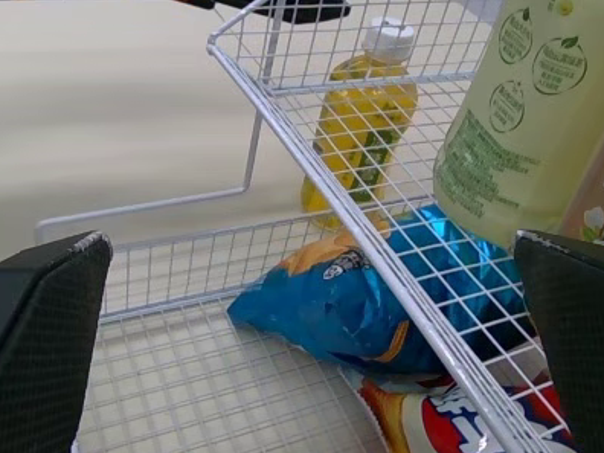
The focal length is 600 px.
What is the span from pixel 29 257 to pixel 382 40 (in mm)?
312

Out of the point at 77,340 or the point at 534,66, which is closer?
the point at 77,340

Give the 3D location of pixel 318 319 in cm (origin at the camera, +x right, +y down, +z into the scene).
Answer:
(0.7, 4.2, 27.4)

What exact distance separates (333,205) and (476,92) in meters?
0.077

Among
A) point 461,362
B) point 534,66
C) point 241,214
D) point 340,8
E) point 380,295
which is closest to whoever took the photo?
point 461,362

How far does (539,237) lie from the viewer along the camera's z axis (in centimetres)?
9.9

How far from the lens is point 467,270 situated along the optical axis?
280 millimetres

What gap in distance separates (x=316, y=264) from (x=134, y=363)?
0.119m

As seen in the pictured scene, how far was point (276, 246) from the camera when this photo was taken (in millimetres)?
403

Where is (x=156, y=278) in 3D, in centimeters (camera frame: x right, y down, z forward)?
(-9.0, 3.2, 36.6)

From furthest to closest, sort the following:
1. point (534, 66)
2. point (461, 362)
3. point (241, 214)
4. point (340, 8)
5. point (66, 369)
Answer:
point (241, 214) → point (340, 8) → point (534, 66) → point (461, 362) → point (66, 369)

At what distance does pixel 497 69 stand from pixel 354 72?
160mm

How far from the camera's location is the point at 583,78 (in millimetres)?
184

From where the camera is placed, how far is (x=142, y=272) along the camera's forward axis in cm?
36.8

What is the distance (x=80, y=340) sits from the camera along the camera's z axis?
0.085m

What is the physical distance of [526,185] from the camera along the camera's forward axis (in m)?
0.209

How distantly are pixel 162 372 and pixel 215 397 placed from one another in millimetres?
32

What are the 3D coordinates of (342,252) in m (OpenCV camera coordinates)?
(0.018, 0.011, 0.271)

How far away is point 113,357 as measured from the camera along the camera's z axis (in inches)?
12.65

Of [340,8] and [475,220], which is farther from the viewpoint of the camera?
[340,8]

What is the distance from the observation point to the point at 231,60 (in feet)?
0.819

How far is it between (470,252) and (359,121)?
0.124 meters

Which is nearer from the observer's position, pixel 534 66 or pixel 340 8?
pixel 534 66
